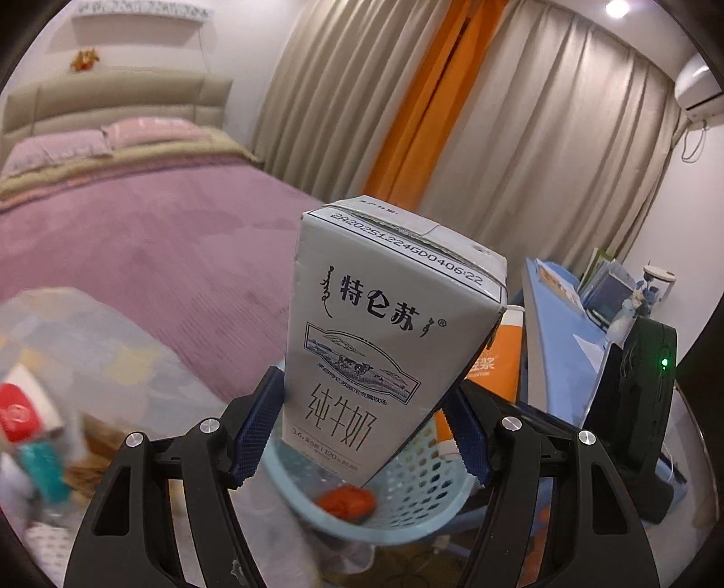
Please check if the milk carton's width goes beyond 7 cm. Return a boolean. false
Please identify which of the milk carton and the purple cover at pixel (189, 252) is nearest the camera. the milk carton
